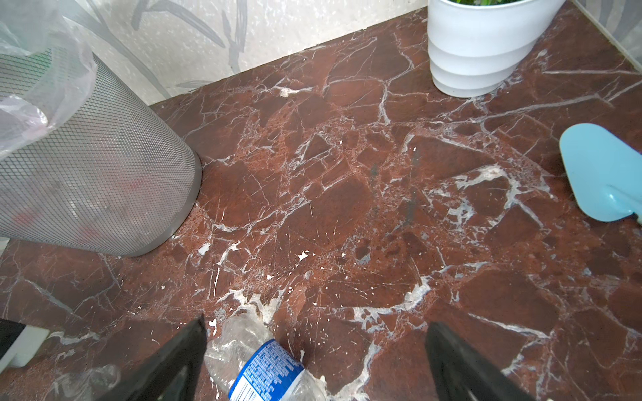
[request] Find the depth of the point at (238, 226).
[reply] 33.2 centimeters
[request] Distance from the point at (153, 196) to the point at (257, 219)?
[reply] 15.0 centimeters
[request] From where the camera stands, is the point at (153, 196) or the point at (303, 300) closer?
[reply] The point at (303, 300)
